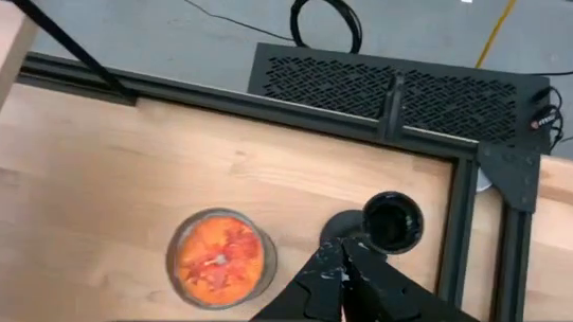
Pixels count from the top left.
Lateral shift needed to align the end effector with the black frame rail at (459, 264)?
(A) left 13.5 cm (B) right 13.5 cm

(B)

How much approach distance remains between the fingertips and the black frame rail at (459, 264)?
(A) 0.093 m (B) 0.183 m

(B)

